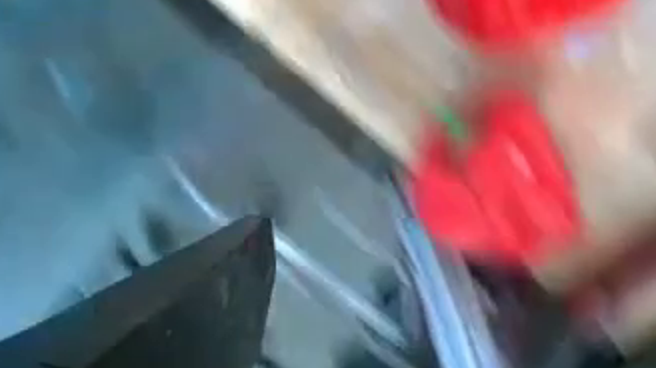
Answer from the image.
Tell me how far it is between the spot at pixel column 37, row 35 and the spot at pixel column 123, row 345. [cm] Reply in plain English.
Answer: They're about 36.0 cm apart.
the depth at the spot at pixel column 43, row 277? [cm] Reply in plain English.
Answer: I'd estimate 52.1 cm.
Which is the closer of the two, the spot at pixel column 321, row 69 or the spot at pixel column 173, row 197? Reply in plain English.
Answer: Going with the spot at pixel column 321, row 69.
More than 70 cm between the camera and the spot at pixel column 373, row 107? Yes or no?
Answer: no
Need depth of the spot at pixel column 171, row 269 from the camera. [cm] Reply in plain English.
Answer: I'd estimate 8.9 cm.
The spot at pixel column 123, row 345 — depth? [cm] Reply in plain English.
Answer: The depth is 7.2 cm.
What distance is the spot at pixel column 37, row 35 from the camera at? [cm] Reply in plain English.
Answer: The spot at pixel column 37, row 35 sits about 38.9 cm away.
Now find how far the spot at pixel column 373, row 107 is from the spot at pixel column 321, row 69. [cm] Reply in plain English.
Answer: About 3.2 cm apart.
